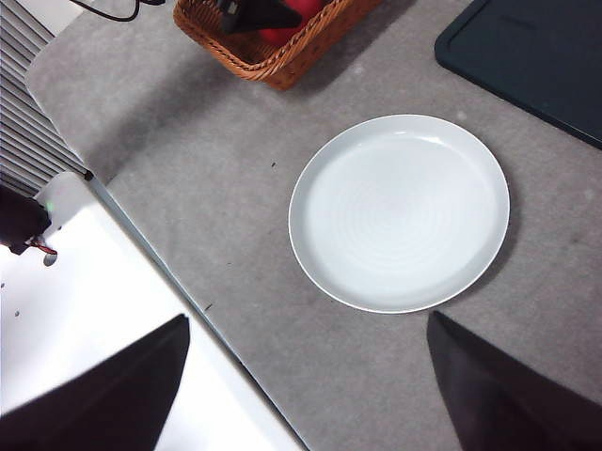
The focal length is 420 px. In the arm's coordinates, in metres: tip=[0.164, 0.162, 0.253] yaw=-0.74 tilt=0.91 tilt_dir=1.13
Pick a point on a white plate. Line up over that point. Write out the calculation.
White plate: pixel (310, 273)
Where the gripper would land: (415, 400)
Gap right in the picture ~ -0.075 m
Gap up in the picture ~ 0.100 m
Picture right, in the arm's axes = (cos(yaw), sin(yaw)) = (cos(-0.74), sin(-0.74)) = (0.738, -0.674)
Picture up, in the arm's axes = (-sin(yaw), cos(yaw)) = (0.674, 0.738)
Move = gap right * picture right + gap up * picture up = -0.075 * (0.738, -0.674) + 0.100 * (0.674, 0.738) = (0.012, 0.124) m
New position = tip + move = (0.164, 0.162) + (0.012, 0.124) = (0.176, 0.286) m
Length of the move = sqrt(0.012**2 + 0.124**2) = 0.125 m
Lined up to begin with (within 0.02 m)? 0.125 >= 0.02, so no
